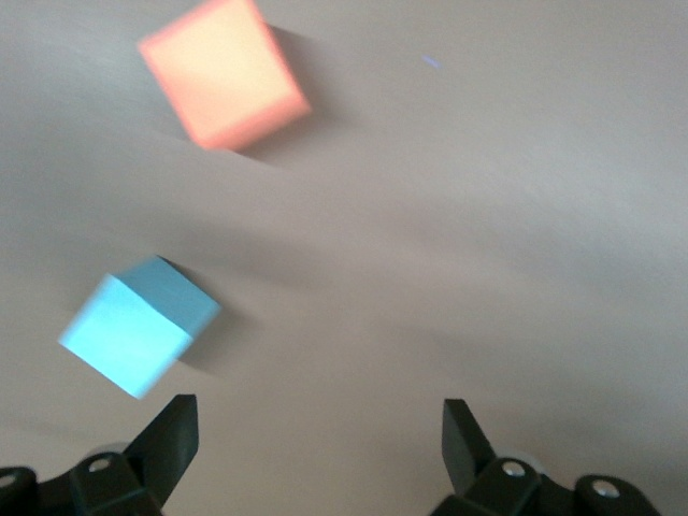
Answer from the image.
With respect to the TCP, which is closer, the loose orange block at (220,73) or the light blue block at (134,328)?
=> The light blue block.
